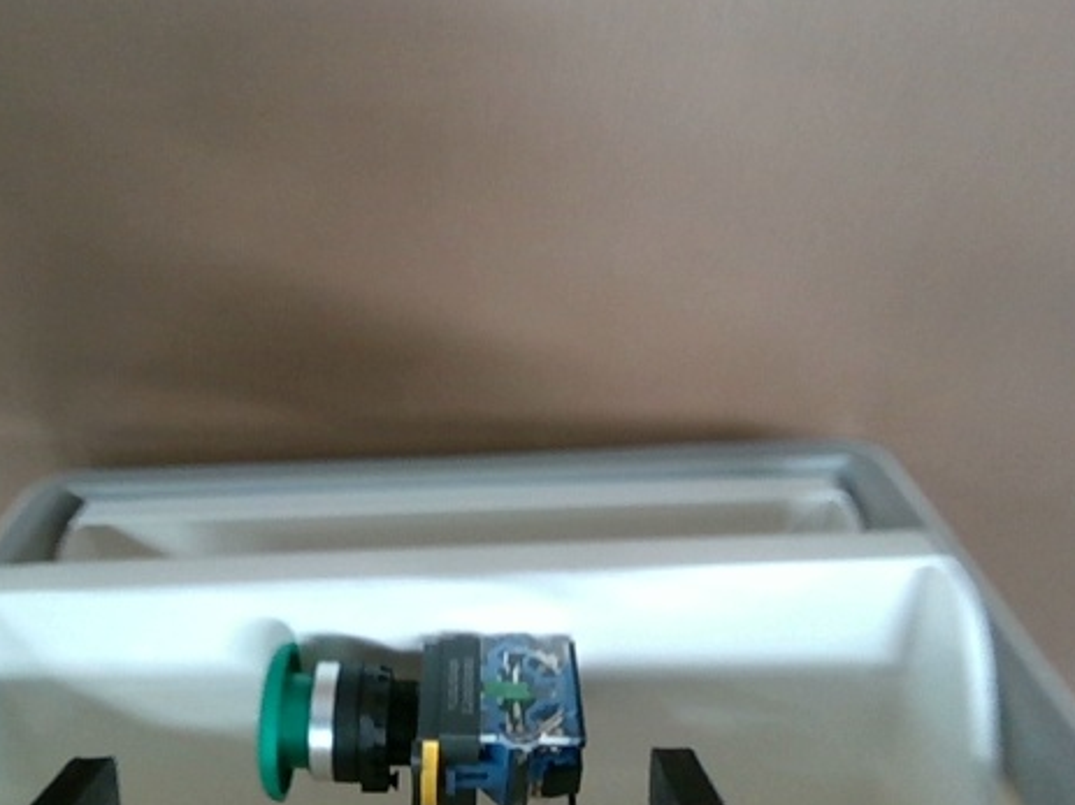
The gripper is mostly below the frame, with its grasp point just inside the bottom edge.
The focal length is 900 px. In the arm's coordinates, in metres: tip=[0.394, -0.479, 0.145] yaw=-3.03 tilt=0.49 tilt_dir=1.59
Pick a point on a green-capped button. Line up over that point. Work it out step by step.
Green-capped button: pixel (416, 720)
Where the gripper would land: (433, 372)
Gap right in the image ~ 0.001 m
Gap up in the image ~ -0.031 m
Image right, in the arm's axes = (cos(yaw), sin(yaw)) = (cos(-3.03), sin(-3.03)) = (-0.994, -0.111)
Image up, in the arm's axes = (-sin(yaw), cos(yaw)) = (0.111, -0.994)
Move = gap right * image right + gap up * image up = 0.001 * (-0.994, -0.111) + (-0.031) * (0.111, -0.994) = (-0.004, 0.031) m
Target = tip + move = (0.394, -0.479) + (-0.004, 0.031) = (0.390, -0.448) m
Length of the move = sqrt((-0.004)**2 + 0.031**2) = 0.031 m
Lined up before the move (within 0.02 m)? 0.031 >= 0.02, so no
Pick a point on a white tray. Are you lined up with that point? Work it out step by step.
White tray: pixel (112, 657)
Where the gripper would land: (433, 372)
Gap right in the image ~ -0.080 m
Gap up in the image ~ -0.034 m
Image right, in the arm's axes = (cos(yaw), sin(yaw)) = (cos(-3.03), sin(-3.03)) = (-0.994, -0.111)
Image up, in the arm's axes = (-sin(yaw), cos(yaw)) = (0.111, -0.994)
Move = gap right * image right + gap up * image up = -0.080 * (-0.994, -0.111) + (-0.034) * (0.111, -0.994) = (0.076, 0.043) m
Target = tip + move = (0.394, -0.479) + (0.076, 0.043) = (0.470, -0.436) m
Length of the move = sqrt(0.076**2 + 0.043**2) = 0.087 m
Lined up (within 0.02 m)? 0.087 >= 0.02, so no
